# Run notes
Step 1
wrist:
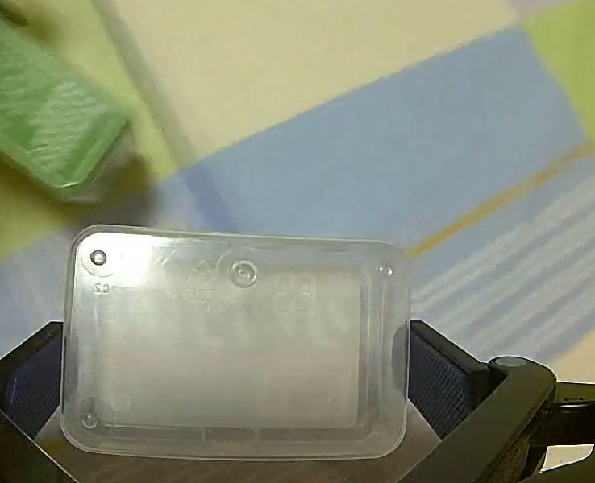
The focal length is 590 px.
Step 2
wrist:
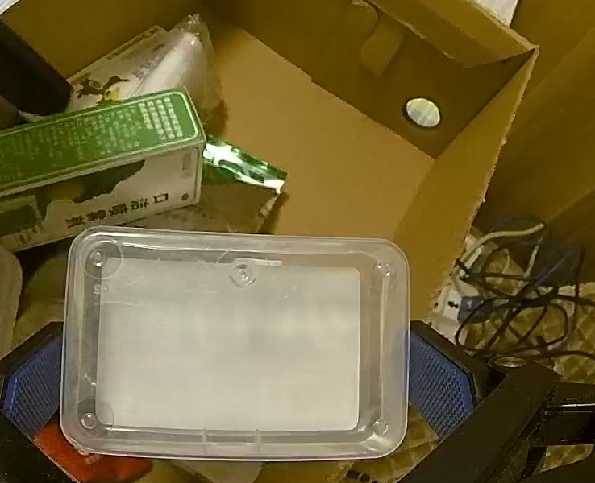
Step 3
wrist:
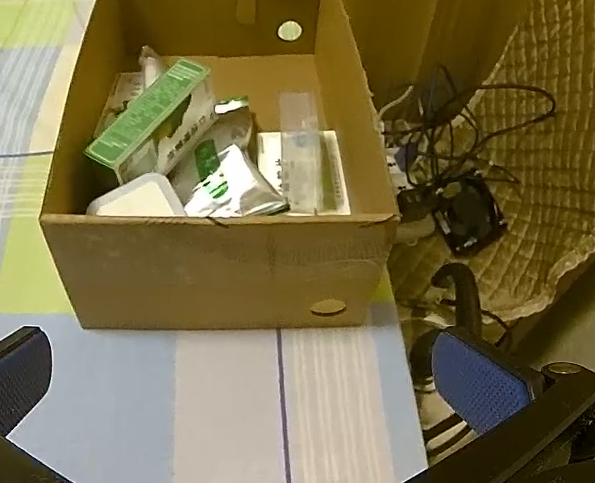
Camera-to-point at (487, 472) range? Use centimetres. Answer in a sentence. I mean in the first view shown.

The point at (487, 472) sits about 6.6 centimetres away.

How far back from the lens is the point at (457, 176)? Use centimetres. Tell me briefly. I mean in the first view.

23.9 centimetres, roughly.

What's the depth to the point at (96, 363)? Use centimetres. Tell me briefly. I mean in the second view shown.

Somewhere near 13.5 centimetres.

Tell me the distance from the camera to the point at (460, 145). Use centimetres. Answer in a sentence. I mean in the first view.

It's about 24.2 centimetres away.

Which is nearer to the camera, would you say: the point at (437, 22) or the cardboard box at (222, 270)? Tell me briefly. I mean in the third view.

the cardboard box at (222, 270)

